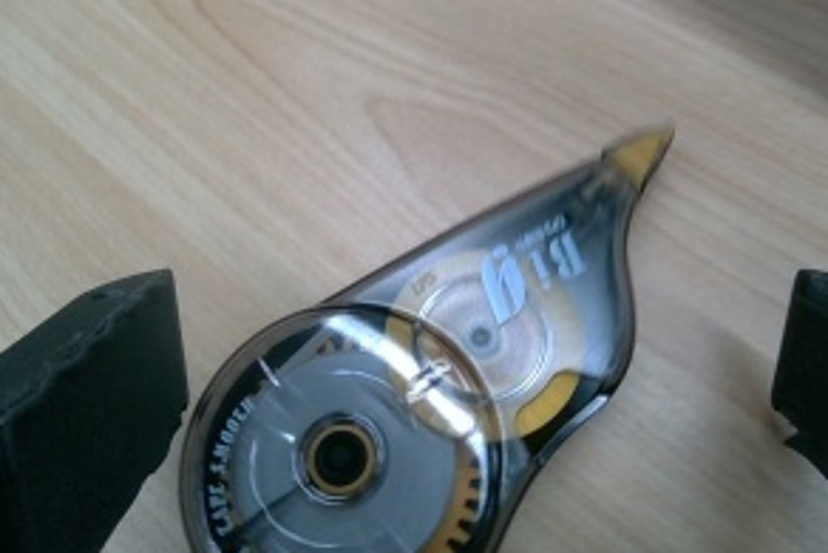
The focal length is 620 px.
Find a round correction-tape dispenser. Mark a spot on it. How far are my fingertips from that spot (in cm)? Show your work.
Where the fingertips would meet: at (475, 287), depth ≈ 11.2 cm
Round correction-tape dispenser: at (389, 412), depth ≈ 9.0 cm
Ahead = object depth - fingertip depth = 9.0 - 11.2 = -2.2 cm
Right of the fingertips ≈ -1.4 cm
Down from the fingertips ≈ 1.7 cm
Total distance = √(ahead² + right² + down²) = √((-2.2)² + (-1.4)² + 1.7²) = 3.1 cm
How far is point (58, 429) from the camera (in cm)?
6.0
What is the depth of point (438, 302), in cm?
9.7
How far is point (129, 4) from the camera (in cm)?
15.4
